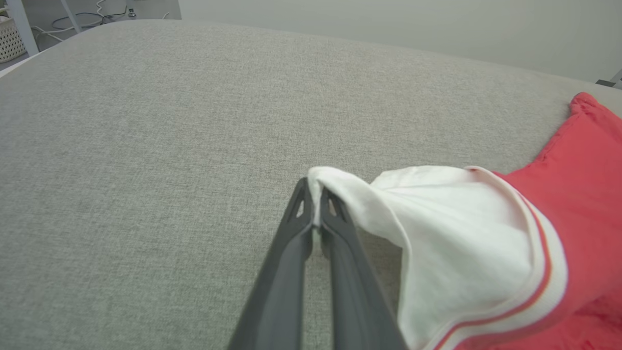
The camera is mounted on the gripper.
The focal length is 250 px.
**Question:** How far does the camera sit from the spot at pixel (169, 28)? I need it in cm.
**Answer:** Approx. 32.5 centimeters

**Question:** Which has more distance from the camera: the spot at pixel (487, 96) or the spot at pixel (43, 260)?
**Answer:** The spot at pixel (487, 96)

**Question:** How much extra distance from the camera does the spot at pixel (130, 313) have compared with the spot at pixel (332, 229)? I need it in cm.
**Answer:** Approx. 4.1 centimeters

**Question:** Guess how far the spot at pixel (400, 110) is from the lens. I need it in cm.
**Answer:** Approx. 23.7 centimeters

